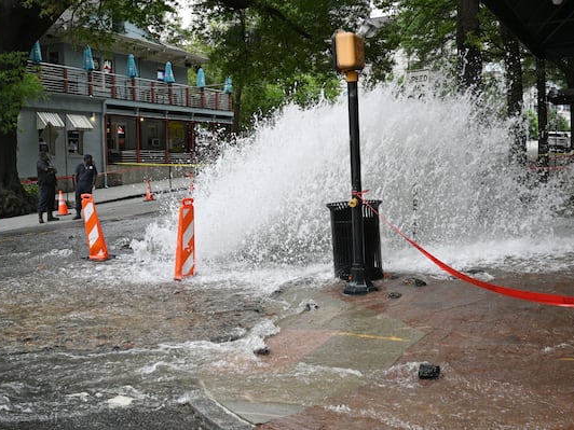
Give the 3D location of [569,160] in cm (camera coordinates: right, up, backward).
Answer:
(1300, 254, -2930)

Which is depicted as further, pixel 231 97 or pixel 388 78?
pixel 231 97

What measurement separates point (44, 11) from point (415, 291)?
45.6 feet

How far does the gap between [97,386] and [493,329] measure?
11.5 feet

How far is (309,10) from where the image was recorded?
20658mm

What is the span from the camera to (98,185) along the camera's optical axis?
3232cm

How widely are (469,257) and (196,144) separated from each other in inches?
1508

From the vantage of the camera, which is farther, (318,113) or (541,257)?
(318,113)

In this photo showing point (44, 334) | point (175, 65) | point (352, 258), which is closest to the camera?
point (44, 334)

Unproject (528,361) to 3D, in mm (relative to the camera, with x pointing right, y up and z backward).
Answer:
(1878, -1143, -4947)

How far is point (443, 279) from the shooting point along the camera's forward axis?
796 cm

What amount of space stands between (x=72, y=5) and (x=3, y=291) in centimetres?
1242

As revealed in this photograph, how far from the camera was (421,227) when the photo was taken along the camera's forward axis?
10.7m

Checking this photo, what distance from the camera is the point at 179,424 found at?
4.20 m

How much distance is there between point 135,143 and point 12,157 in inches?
789

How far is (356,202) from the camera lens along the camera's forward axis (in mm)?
7403

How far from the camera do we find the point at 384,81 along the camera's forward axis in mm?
22774

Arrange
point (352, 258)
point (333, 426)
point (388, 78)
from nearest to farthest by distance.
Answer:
1. point (333, 426)
2. point (352, 258)
3. point (388, 78)

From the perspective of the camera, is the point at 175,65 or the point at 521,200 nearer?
the point at 521,200

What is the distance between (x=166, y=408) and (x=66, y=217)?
16623 mm

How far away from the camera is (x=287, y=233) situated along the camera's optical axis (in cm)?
1075

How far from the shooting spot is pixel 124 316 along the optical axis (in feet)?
23.2

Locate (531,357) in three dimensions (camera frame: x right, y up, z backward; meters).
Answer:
(1.94, -1.13, -5.03)
